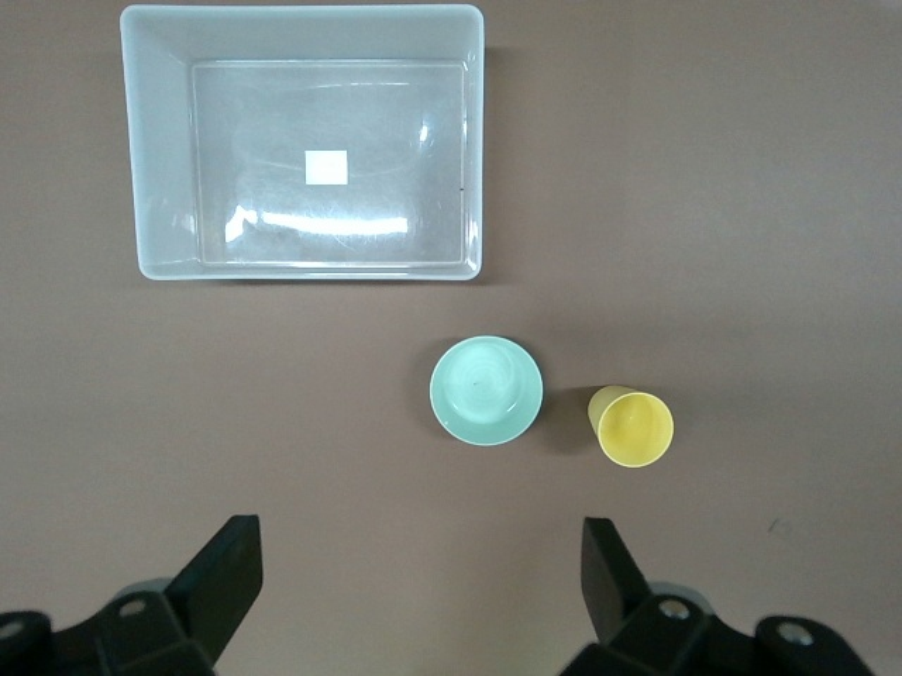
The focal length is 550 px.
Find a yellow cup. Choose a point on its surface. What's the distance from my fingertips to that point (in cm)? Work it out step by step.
Where the fingertips would meet: pixel (421, 550), depth ≈ 16.4 cm
Yellow cup: pixel (630, 421), depth ≈ 60.0 cm
Ahead = object depth - fingertip depth = 60.0 - 16.4 = 43.6 cm
Right of the fingertips ≈ 20.3 cm
Down from the fingertips ≈ 2.3 cm
Straight-line distance = √(ahead² + right² + down²) = √(43.6² + 20.3² + 2.3²) = 48.1 cm
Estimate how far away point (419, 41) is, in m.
0.538
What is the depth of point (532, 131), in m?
0.586
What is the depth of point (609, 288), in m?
0.610
